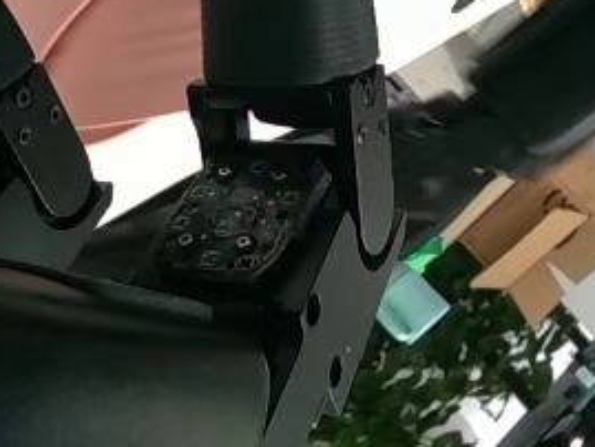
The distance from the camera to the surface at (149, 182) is 2.0 ft.
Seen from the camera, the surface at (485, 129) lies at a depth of 0.8 ft.
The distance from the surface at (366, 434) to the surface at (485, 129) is 12.6 ft.
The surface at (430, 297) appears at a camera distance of 4.1 ft.
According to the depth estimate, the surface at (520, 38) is 0.8 ft from the camera.
